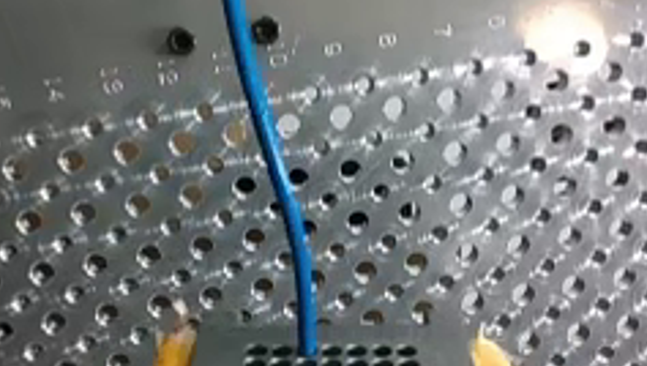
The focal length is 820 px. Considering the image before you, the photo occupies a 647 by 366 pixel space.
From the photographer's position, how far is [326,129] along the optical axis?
1.000ft

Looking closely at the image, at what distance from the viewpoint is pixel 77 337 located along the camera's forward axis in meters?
0.31

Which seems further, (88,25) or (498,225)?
(498,225)

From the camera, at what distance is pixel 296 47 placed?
0.982 feet

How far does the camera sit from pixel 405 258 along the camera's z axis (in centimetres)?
31.4

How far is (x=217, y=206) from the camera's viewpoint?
1.005ft

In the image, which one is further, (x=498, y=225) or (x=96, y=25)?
(x=498, y=225)

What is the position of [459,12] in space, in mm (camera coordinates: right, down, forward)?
(49, -61, 302)

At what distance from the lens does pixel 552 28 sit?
0.30 meters

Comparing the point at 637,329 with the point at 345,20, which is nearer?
the point at 345,20

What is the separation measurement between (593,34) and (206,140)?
14.7 cm

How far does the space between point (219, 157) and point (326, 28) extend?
0.06 m

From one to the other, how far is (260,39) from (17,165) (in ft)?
0.33

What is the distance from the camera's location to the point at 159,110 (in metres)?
0.30

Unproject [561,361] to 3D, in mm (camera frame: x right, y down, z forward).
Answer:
(96, 72, 327)

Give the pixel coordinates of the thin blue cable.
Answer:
[266,127]

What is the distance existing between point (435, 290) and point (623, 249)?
75 mm

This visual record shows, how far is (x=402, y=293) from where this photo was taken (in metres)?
0.32
